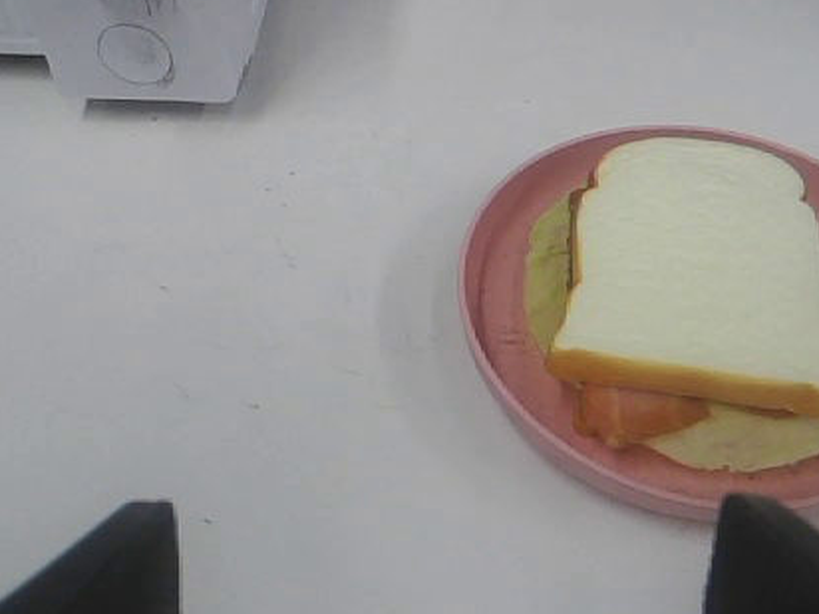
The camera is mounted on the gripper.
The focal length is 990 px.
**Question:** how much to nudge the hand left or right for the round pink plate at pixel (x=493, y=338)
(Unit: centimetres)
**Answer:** Right by 2.9 centimetres.

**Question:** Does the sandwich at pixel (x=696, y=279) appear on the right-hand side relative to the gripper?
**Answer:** Yes.

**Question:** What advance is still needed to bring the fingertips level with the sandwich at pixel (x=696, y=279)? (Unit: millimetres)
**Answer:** 273 millimetres.

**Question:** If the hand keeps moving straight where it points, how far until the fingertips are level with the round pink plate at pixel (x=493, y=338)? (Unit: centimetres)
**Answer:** 30.2 centimetres.

